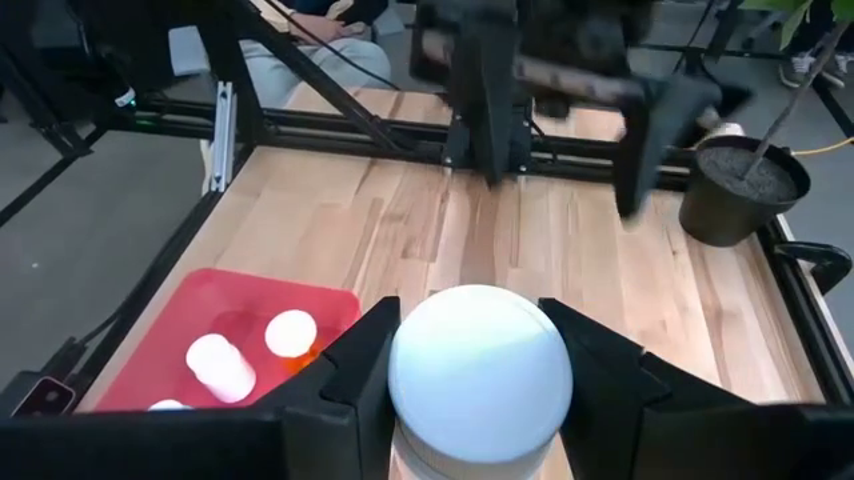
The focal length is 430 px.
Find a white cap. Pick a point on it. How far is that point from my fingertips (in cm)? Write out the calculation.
Where the fingertips would meet: at (477, 314), depth ~ 10.9 cm
White cap: at (482, 363), depth ~ 8.0 cm
Ahead = object depth - fingertip depth = 8.0 - 10.9 = -2.9 cm
Right of the fingertips ~ -0.2 cm
Down from the fingertips ~ 0.4 cm
Total distance = sqrt(ahead**2 + right**2 + down**2) = sqrt((-2.9)**2 + (-0.2)**2 + 0.4**2) = 2.9 cm
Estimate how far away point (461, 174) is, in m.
0.638
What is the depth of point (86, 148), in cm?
194.3
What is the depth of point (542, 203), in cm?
59.9
